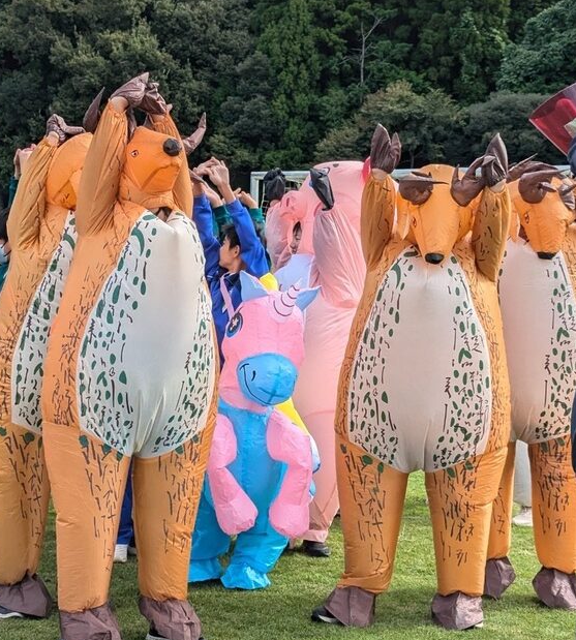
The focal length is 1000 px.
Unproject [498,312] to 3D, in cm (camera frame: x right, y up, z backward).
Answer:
(80, 3, -383)

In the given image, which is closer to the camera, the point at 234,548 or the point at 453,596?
the point at 453,596

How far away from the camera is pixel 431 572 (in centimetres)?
470

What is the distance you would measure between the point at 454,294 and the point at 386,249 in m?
0.33

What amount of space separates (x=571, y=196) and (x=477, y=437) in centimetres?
118

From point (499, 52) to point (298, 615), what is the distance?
87.8 ft

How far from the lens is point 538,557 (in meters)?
4.34

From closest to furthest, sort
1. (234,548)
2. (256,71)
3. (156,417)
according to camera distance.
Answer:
(156,417), (234,548), (256,71)

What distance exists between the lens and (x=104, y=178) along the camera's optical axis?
11.0 feet

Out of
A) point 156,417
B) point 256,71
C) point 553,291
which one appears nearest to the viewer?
point 156,417

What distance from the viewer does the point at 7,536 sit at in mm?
3775

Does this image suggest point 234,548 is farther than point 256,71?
No

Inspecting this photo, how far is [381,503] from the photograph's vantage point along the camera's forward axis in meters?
3.77

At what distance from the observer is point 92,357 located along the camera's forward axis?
3274 mm

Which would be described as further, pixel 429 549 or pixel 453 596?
pixel 429 549

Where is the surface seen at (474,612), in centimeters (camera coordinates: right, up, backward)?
(71, -112, -384)

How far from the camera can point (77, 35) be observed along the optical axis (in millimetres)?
28809

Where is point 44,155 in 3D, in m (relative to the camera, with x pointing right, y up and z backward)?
(-0.92, 0.62, -3.79)

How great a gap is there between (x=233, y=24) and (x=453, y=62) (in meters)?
6.89

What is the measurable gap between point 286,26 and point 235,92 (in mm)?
2597

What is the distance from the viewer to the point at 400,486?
12.5 ft

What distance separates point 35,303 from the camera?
3702 mm

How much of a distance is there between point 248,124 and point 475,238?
25.4 meters
